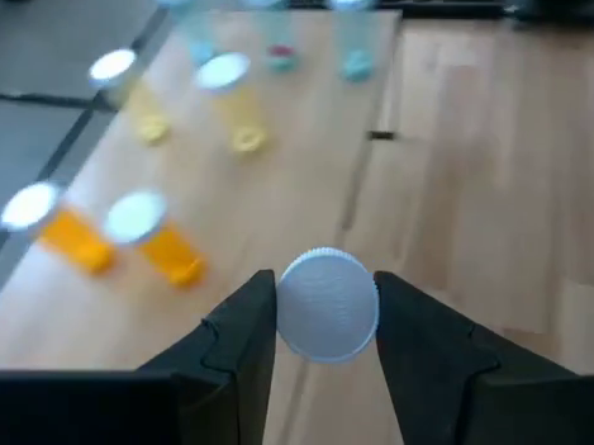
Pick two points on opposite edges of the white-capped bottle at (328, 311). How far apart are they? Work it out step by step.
True size ~ 2.7 cm
Endpoints: (328, 247), (328, 363)
Apparent size = 363 - 247 = 116 px
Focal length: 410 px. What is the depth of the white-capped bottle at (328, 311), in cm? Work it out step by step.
Distance from the camera = focal length * true size / apparent size = 410 * 2.7 / 116 = 9.5 cm
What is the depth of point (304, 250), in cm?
22.6
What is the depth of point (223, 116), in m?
0.25
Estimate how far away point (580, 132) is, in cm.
40.0
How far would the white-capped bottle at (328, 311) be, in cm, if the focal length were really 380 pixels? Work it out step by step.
Distance from the camera = focal length * true size / apparent size = 380 * 2.7 / 116 = 8.8 cm
